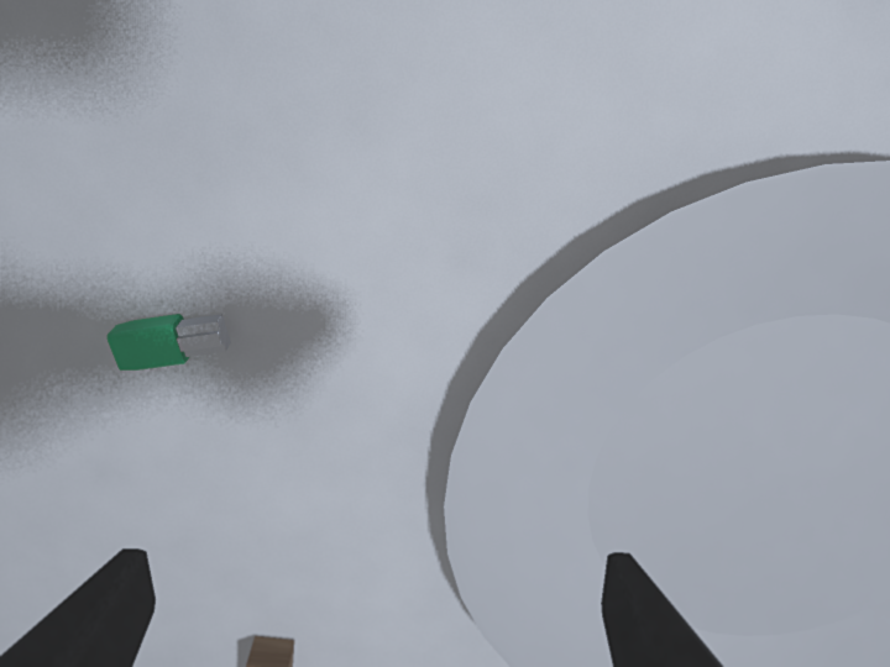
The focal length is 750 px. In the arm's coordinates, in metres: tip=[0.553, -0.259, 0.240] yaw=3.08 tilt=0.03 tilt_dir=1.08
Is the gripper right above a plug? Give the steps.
Plug: at (166, 340)
Spot straight below the gripper: (415, 273)
Error right in the picture ≈ -0.086 m
Error up in the picture ≈ -0.022 m
Picture right, in the arm's axes = (cos(yaw), sin(yaw)) = (cos(3.08), sin(3.08)) = (-0.998, 0.062)
Picture up, in the arm's axes = (-sin(yaw), cos(yaw)) = (-0.062, -0.998)
Move = error right × picture right + error up × picture up = -0.086 × (-0.998, 0.062) + (-0.022) × (-0.062, -0.998) = (0.087, 0.017) m
Goal = tip + move = (0.553, -0.259) + (0.087, 0.017) = (0.640, -0.242) m
Distance to move = √(0.087² + 0.017²) = 0.089 m
Lined up (within 0.02 m)? 0.089 ≥ 0.02, so no
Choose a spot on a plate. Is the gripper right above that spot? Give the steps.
Plate: at (696, 435)
Spot straight below the gripper: (415, 273)
Error right in the picture ≈ 0.106 m
Error up in the picture ≈ -0.062 m
Picture right, in the arm's axes = (cos(yaw), sin(yaw)) = (cos(3.08), sin(3.08)) = (-0.998, 0.062)
Picture up, in the arm's axes = (-sin(yaw), cos(yaw)) = (-0.062, -0.998)
Move = error right × picture right + error up × picture up = 0.106 × (-0.998, 0.062) + (-0.062) × (-0.062, -0.998) = (-0.102, 0.068) m
Goal = tip + move = (0.553, -0.259) + (-0.102, 0.068) = (0.451, -0.191) m
Distance to move = √((-0.102)² + 0.068²) = 0.123 m
Lined up (within 0.02 m)? 0.123 ≥ 0.02, so no
